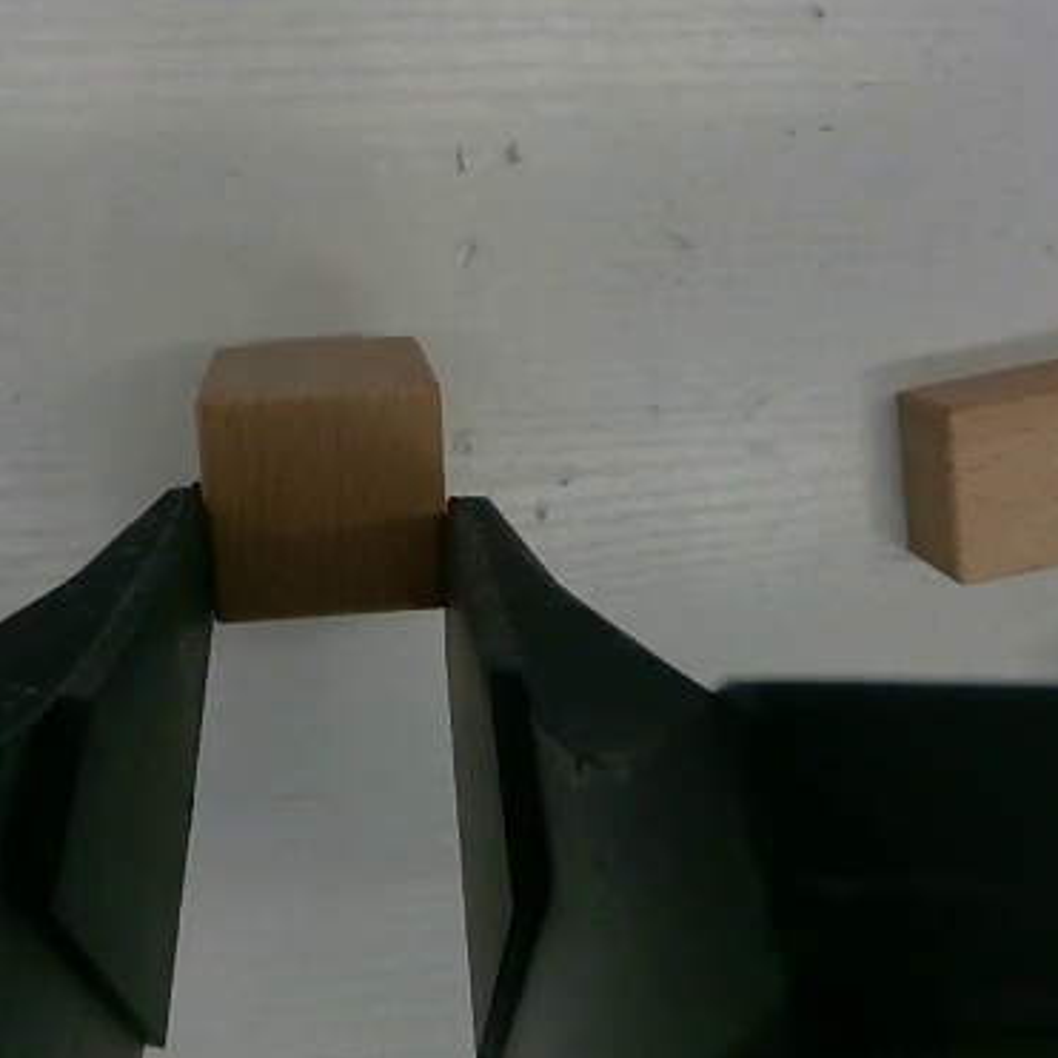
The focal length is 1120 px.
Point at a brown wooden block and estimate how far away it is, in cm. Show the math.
Pixel: (320, 432)
Edge pixels: (204, 485), (443, 467)
Apparent span = sqrt((443 - 204)^2 + (485 - 467)^2) = 240 px
Physical span ≈ 3.0 cm
Distance = focal length * physical span / apparent span = 1120 * 3.0 / 240 = 14.0 cm
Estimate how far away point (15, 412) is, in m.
0.176
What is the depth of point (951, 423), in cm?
17.8
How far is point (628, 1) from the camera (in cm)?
17.2
